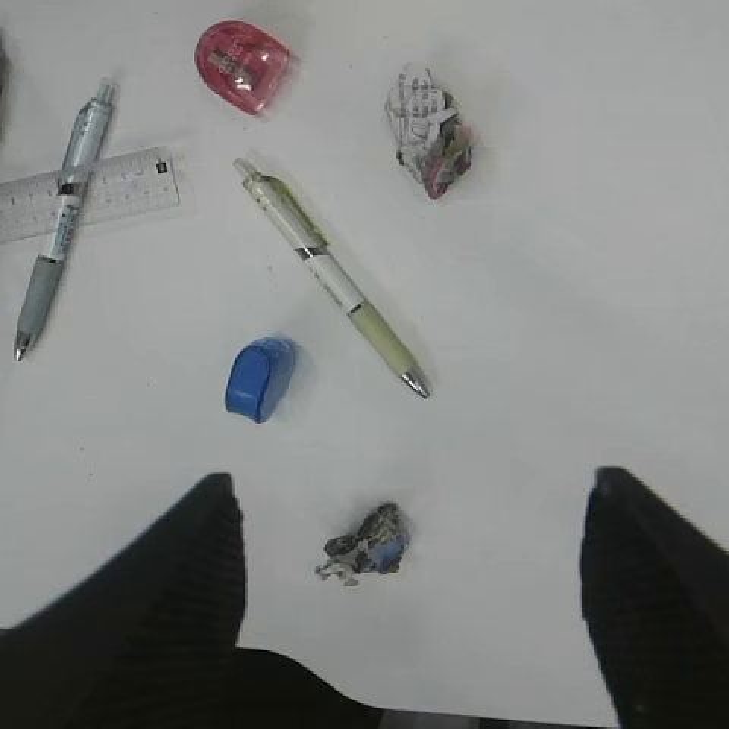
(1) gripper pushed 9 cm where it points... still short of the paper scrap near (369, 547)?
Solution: Yes
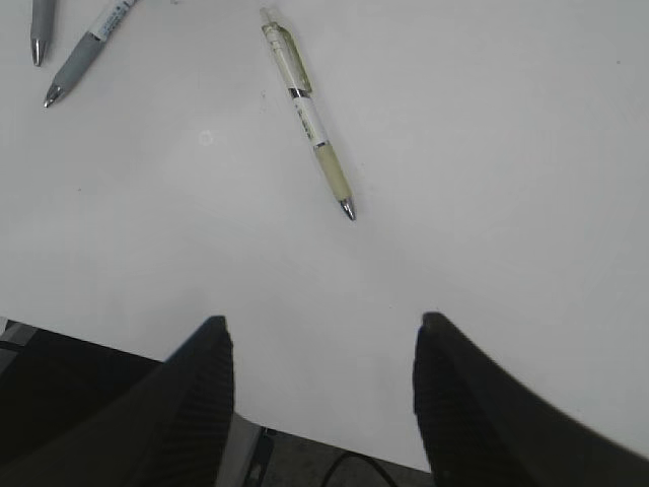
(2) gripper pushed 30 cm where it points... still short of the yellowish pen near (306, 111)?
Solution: No
